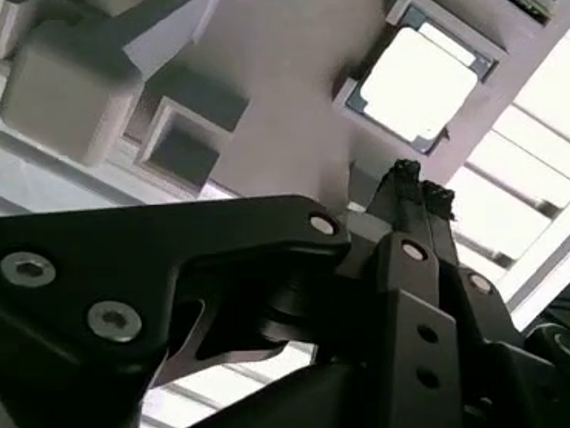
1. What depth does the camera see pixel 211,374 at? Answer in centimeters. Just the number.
41.3
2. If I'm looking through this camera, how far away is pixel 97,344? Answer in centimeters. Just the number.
7.2
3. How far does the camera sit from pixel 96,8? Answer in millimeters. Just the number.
298
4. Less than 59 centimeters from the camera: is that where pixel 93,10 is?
yes
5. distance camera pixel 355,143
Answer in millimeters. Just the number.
312
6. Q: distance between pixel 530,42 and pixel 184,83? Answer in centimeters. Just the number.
16.1
